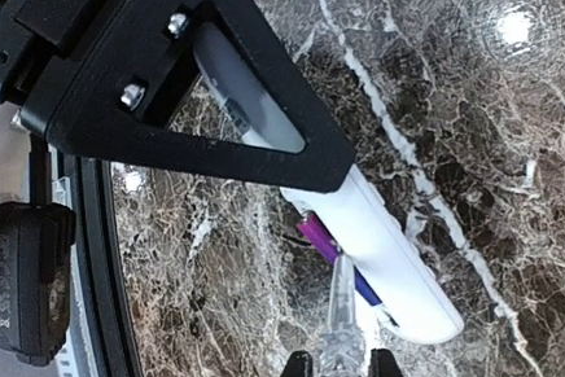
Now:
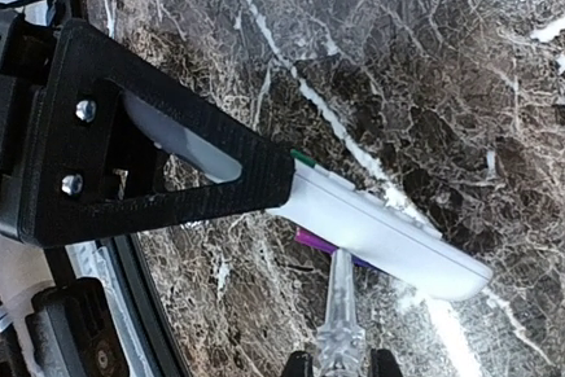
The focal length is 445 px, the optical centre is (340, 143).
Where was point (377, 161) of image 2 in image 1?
[413, 146]
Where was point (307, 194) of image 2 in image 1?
moved
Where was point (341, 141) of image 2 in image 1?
[377, 118]
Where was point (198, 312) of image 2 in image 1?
[161, 268]
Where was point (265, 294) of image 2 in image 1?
[247, 261]
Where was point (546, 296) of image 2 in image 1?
[555, 312]
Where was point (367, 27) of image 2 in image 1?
[432, 15]
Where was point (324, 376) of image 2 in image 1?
on the gripper
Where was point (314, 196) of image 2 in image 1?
moved
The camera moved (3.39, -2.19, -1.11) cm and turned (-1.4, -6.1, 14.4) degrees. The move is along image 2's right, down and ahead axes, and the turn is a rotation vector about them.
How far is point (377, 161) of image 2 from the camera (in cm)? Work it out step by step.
Match in image 1: (413, 146)
Lens distortion: small
With the camera's turn undone = (413, 146) rotated by (1.4, 6.1, -14.4) degrees = (459, 110)
Disparity in x = 459 − 377 = 82 px
Pixels from centre = 459 − 340 = 119 px
Depth = (focal length × move right − pixels from centre × move ahead) / disparity = (445 × 3.39 − 119 × (-1.11)) / 82 = (1508.55 − (-132.09)) / 82 = 1640.64 / 82 = 20.0 cm
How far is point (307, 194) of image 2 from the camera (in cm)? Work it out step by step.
Match in image 1: it moved, so can't triangulate
Depth ≈ 13.3 cm
